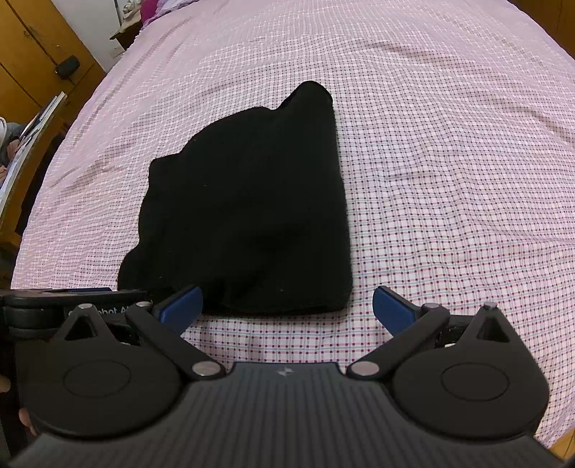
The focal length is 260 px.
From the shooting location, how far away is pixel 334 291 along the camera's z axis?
0.748 feet

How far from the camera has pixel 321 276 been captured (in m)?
0.236

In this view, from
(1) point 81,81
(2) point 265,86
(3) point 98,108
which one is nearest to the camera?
(2) point 265,86

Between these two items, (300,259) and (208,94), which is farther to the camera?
(208,94)

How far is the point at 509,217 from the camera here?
0.227 metres

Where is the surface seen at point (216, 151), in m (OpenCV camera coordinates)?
(-0.098, -0.107, 0.352)

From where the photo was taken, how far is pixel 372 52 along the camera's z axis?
1.241 ft

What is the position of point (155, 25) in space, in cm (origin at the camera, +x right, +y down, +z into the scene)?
(-67.7, -104.2, 95.5)

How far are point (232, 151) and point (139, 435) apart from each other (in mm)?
344

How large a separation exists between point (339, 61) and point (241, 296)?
15.49 inches

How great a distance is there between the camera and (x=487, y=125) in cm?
27.7

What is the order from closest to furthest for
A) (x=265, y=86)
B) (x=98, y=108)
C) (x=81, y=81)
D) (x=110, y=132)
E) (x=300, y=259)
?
(x=300, y=259)
(x=265, y=86)
(x=110, y=132)
(x=98, y=108)
(x=81, y=81)

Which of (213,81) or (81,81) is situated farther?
(81,81)

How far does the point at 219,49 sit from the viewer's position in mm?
544

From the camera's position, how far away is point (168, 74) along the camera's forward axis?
1.896 feet

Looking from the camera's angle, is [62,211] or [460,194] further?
[62,211]

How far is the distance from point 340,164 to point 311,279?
0.142 metres

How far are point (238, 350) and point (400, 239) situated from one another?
0.192 metres

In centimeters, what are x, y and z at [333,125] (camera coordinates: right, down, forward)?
(5.7, -12.8, 31.4)

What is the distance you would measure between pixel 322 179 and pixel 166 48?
0.856 meters

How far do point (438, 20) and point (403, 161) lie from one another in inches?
19.08

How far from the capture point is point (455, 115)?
0.296 meters

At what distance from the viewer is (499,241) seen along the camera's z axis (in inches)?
8.66
